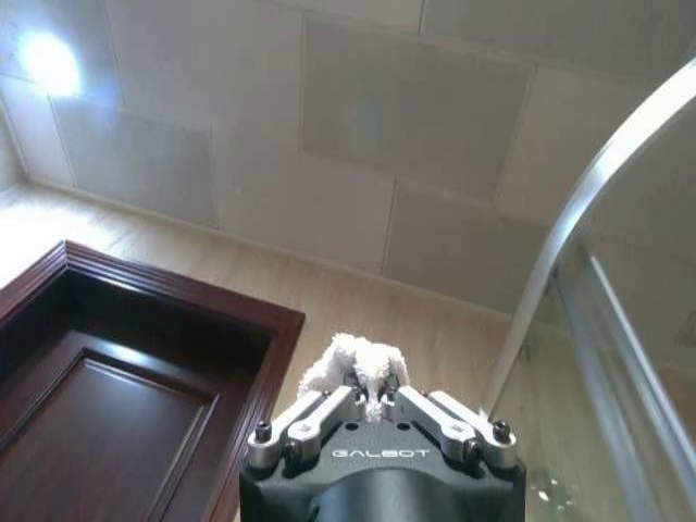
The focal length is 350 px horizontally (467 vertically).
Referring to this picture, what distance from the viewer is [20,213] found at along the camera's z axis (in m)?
1.247

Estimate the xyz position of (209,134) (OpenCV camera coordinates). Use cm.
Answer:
(-45.4, -32.0, 113.0)

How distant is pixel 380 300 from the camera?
1.179m

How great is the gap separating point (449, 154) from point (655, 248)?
58.3cm

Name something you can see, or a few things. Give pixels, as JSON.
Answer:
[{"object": "towel", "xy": [348, 361]}]

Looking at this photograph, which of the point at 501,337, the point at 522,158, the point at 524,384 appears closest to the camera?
the point at 524,384

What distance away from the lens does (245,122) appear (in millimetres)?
1090

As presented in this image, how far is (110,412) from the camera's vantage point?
934 millimetres

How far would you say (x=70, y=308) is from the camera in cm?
111.0

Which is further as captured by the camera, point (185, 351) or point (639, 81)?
point (185, 351)

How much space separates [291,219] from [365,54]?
1.521 ft

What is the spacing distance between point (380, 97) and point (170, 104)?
0.669m

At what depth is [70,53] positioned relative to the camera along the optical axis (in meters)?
1.118

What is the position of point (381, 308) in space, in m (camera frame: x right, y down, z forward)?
(0.099, 0.100, 1.155)

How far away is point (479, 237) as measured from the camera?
1.091 m

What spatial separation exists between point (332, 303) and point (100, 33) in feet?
3.077

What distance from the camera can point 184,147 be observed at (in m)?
1.170

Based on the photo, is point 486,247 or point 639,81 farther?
point 486,247
